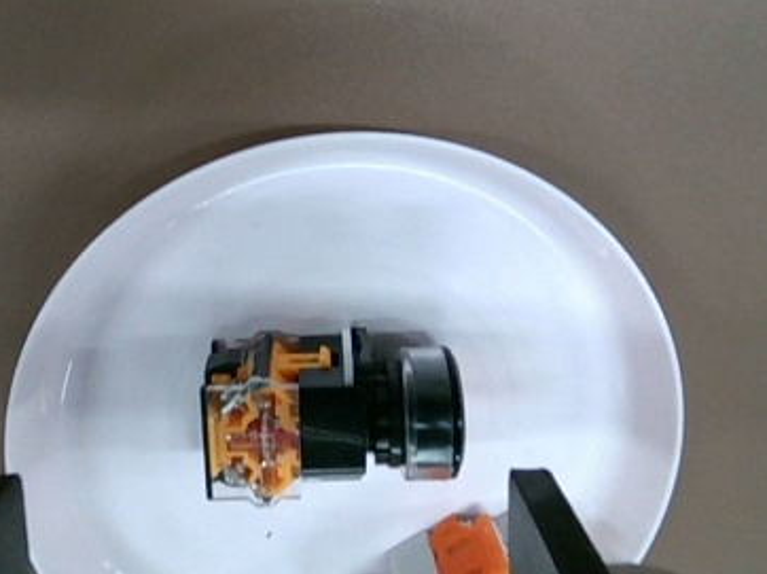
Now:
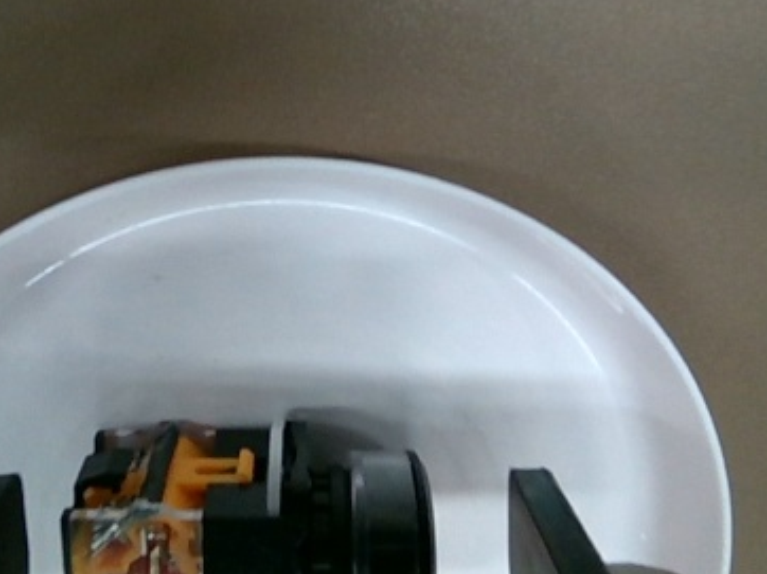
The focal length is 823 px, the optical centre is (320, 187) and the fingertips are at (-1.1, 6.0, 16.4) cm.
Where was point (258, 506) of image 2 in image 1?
[337, 379]
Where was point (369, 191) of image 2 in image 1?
[410, 156]
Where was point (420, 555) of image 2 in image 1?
[453, 415]
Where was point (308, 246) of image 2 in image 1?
[366, 198]
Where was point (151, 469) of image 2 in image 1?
[256, 361]
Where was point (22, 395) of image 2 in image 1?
[160, 312]
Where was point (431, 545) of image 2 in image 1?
[461, 409]
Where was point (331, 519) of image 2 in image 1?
[389, 391]
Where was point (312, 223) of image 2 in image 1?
[368, 181]
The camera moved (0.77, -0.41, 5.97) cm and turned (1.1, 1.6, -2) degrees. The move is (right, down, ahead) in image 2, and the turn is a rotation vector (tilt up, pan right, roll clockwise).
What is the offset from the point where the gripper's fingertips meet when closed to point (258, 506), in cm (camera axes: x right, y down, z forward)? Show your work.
In image 1: (337, 379)
Lens distortion: small
Corrected for the turn = (337, 379) rotated by (-1.1, -1.6, 2) degrees = (307, 396)
Shift in y = 396 - 506 = -110 px
Pixels from centre = 396 - 187 = 209 px
Depth = (focal length * move down - pixels from centre * move ahead) / shift = (823 * (-0.41) - 209 * 5.97) / (-110) = (-337.43 - 1247.73) / (-110) = -1585.16 / (-110) = 14.4 cm
Right of the camera = (x - centre x) * depth / focal length = (258 - 320) * 14.4 / 823 = -1.1 cm
Down from the camera = (y - centre y) * depth / focal length = (506 - 187) * 14.4 / 823 = 5.6 cm
From the fingertips = (right, down, depth) - fingertips = (-1.1, 5.6, 14.4) - (-1.1, 6.0, 16.4) = (0.0, -0.4, -2.0) cm
Would the fingertips close on that exact spot? yes
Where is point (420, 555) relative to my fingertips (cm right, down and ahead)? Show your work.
In image 1: (453, 415)
Lens distortion: small
Corrected for the turn = (453, 415) rotated by (-1.1, -1.6, 2) degrees = (422, 435)
Shift in y = 435 - 555 = -120 px
Pixels from centre = 435 - 187 = 248 px
Depth = (focal length * move down - pixels from centre * move ahead) / shift = (823 * (-0.41) - 248 * 5.97) / (-120) = (-337.43 - 1480.56) / (-120) = -1817.99 / (-120) = 15.1 cm
Right of the camera = (x - centre x) * depth / focal length = (420 - 320) * 15.1 / 823 = 1.8 cm
Down from the camera = (y - centre y) * depth / focal length = (555 - 187) * 15.1 / 823 = 6.8 cm
From the fingertips = (right, down, depth) - fingertips = (1.8, 6.8, 15.1) - (-1.1, 6.0, 16.4) = (2.9, 0.8, -1.3) cm
Would the fingertips close on that exact spot? maybe
